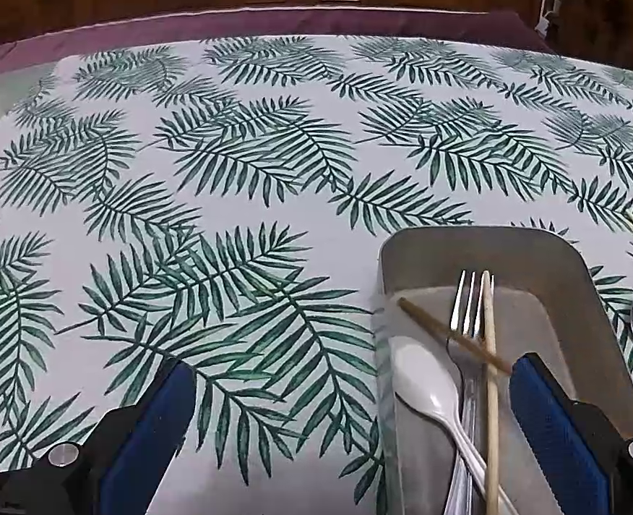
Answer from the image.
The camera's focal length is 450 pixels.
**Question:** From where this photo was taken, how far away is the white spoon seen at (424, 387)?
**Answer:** 0.219 m or so.

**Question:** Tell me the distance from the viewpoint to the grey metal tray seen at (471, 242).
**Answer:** It's 0.253 m away.

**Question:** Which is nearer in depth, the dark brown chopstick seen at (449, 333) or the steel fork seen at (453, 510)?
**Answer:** the steel fork

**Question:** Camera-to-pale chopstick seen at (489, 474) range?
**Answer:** Approximately 0.189 m.

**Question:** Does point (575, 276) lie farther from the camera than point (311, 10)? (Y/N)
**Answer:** N

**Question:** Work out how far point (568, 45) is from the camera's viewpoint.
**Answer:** It's about 0.870 m away.

